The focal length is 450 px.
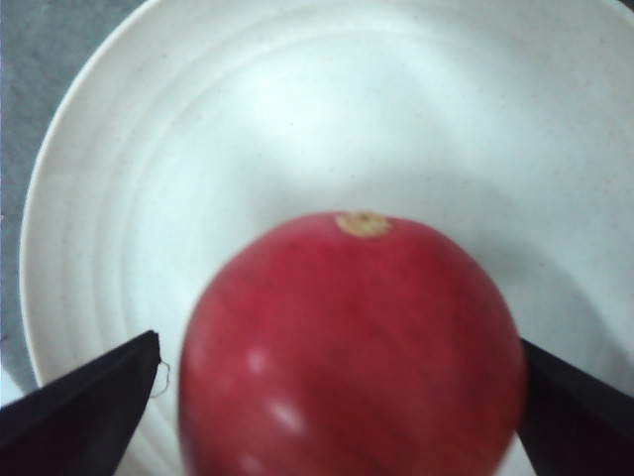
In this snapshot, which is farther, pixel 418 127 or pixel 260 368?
pixel 418 127

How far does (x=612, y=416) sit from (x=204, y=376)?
68 mm

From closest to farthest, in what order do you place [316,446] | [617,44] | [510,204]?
1. [316,446]
2. [617,44]
3. [510,204]

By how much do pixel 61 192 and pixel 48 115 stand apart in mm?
40

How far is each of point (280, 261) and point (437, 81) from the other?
2.99 inches

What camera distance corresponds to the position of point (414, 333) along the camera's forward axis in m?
0.074

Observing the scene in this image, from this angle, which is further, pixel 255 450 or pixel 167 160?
pixel 167 160

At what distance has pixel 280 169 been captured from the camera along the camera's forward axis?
0.139 metres

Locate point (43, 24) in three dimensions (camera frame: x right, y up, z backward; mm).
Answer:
(-95, 71, -150)

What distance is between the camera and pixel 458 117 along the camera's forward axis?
127 millimetres

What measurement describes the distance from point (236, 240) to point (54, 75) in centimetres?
8.4

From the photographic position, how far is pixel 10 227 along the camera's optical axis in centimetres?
16.5

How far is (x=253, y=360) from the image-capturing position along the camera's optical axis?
0.241 feet

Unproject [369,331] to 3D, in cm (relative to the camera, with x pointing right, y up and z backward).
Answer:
(0.7, -1.6, -7.4)

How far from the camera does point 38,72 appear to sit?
0.153m

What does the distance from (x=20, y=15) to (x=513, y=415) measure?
0.620ft

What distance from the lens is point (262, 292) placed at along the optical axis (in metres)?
0.079

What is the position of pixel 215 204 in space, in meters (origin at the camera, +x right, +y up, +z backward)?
(-0.036, 0.010, -0.144)

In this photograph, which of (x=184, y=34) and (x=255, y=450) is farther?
(x=184, y=34)

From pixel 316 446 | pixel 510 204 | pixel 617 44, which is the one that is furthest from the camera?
pixel 510 204

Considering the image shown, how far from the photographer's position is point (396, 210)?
132mm

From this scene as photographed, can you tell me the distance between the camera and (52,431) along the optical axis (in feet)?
0.236

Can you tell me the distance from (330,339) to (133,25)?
0.100 metres
